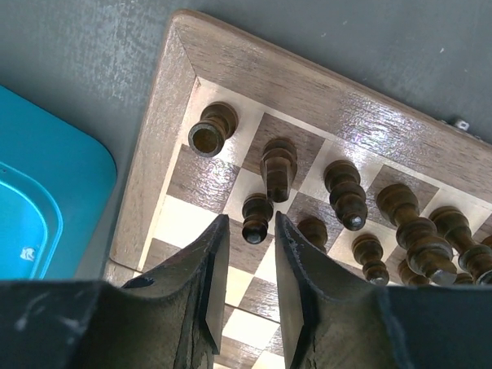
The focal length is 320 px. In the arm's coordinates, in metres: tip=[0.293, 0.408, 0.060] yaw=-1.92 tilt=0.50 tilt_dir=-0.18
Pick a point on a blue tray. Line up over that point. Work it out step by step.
Blue tray: at (57, 171)
Spot straight below the gripper: (252, 219)
Gap right in the picture ≈ -0.091 m
Gap up in the picture ≈ 0.020 m
Picture right, in the arm's axes = (cos(yaw), sin(yaw)) = (cos(-1.92), sin(-1.92)) = (-0.342, -0.940)
Picture up, in the arm's axes = (-sin(yaw), cos(yaw)) = (0.940, -0.342)
Move = gap right × picture right + gap up × picture up = -0.091 × (-0.342, -0.940) + 0.020 × (0.940, -0.342) = (0.050, 0.079) m
Goal = tip + move = (0.293, 0.408) + (0.050, 0.079) = (0.343, 0.487) m
Distance to move = √(0.050² + 0.079²) = 0.093 m
Lined up to begin with (within 0.02 m)? 0.093 ≥ 0.02, so no
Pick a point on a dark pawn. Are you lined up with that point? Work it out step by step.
Dark pawn: at (257, 208)
Spot straight below the gripper: (252, 219)
Gap right in the picture ≈ 0.003 m
Gap up in the picture ≈ 0.004 m
Picture right, in the arm's axes = (cos(yaw), sin(yaw)) = (cos(-1.92), sin(-1.92)) = (-0.342, -0.940)
Picture up, in the arm's axes = (-sin(yaw), cos(yaw)) = (0.940, -0.342)
Move = gap right × picture right + gap up × picture up = 0.003 × (-0.342, -0.940) + 0.004 × (0.940, -0.342) = (0.003, -0.004) m
Goal = tip + move = (0.293, 0.408) + (0.003, -0.004) = (0.296, 0.404) m
Distance to move = √(0.003² + (-0.004)²) = 0.005 m
Lined up (within 0.02 m)? 0.005 < 0.02, so yes
